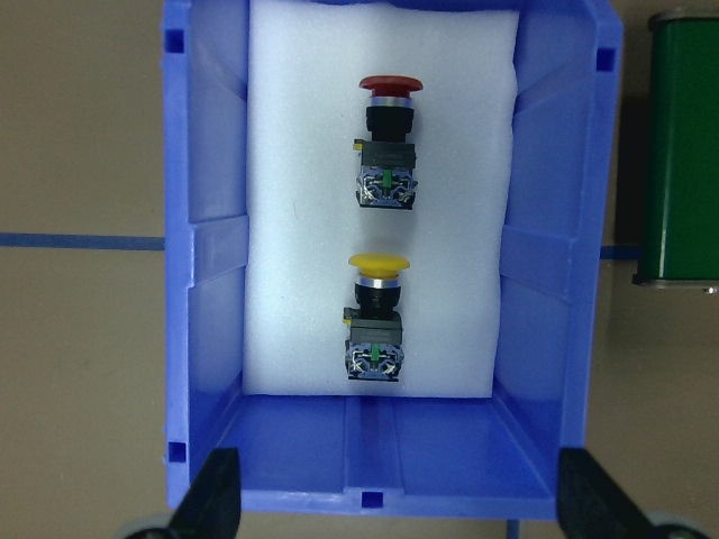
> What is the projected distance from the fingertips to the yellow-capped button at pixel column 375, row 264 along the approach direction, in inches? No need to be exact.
Approx. 7 in
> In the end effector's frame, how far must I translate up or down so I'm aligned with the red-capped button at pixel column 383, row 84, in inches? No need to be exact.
Up by 6 in
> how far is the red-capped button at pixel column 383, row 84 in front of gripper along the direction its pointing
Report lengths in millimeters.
Approx. 158 mm
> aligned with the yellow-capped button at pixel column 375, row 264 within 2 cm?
No
